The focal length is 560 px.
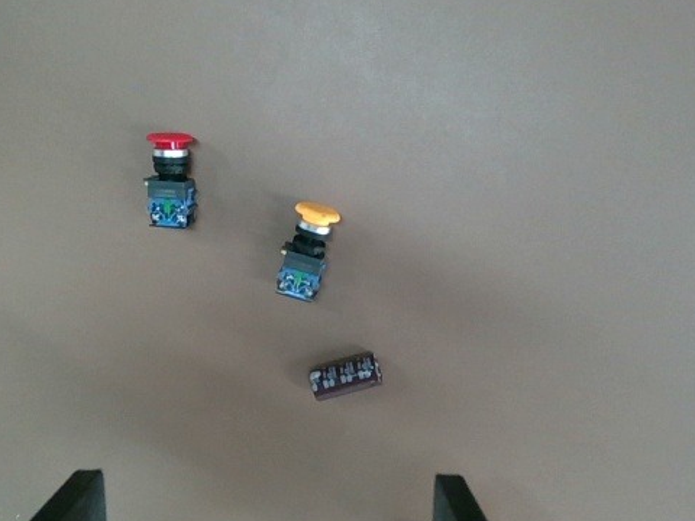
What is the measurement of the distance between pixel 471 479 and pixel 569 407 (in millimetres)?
116

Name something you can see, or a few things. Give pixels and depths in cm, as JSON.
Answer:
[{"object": "red-capped button", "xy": [170, 180], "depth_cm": 46.6}, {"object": "yellow-capped button", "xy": [310, 249], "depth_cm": 47.3}, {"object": "dark cylinder", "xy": [346, 375], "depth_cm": 50.2}]

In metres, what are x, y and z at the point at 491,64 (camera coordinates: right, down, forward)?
(0.115, -0.157, 0.464)

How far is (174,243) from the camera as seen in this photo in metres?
0.502

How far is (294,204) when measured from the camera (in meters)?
0.492

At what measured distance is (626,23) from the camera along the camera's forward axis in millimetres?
455

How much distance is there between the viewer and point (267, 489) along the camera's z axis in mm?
554

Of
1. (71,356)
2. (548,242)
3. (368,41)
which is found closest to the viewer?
(368,41)

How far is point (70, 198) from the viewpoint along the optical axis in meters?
0.496

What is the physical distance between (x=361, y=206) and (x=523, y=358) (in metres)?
0.202

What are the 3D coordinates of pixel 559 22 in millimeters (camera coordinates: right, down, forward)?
(166, -186, 456)

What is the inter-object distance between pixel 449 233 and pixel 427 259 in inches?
1.15

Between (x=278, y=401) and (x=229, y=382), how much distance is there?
0.051 meters

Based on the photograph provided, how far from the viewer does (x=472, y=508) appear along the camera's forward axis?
12.5 centimetres

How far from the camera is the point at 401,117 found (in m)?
0.474

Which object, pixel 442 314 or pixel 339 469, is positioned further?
pixel 339 469

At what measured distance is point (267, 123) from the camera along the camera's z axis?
0.478m

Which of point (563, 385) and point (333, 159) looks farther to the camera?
point (563, 385)
